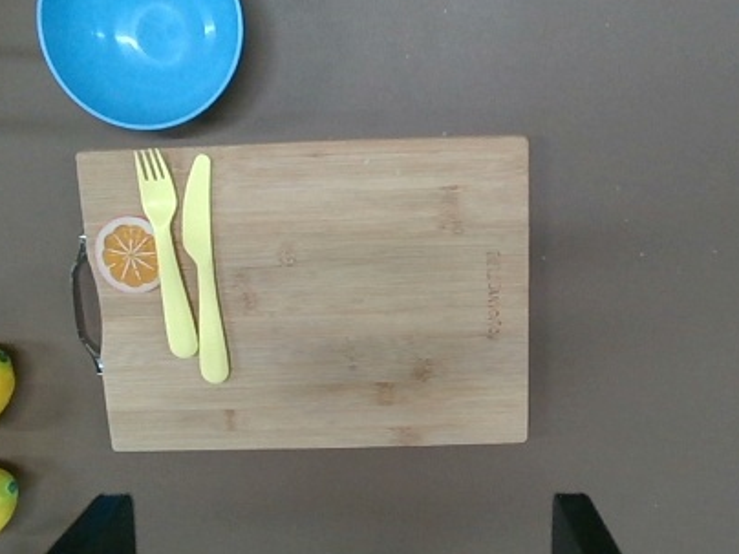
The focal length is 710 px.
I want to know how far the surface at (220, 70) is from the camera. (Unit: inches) 18.6
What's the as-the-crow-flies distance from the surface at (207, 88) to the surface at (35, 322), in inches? 9.4
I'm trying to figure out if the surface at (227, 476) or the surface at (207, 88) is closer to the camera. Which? surface at (207, 88)
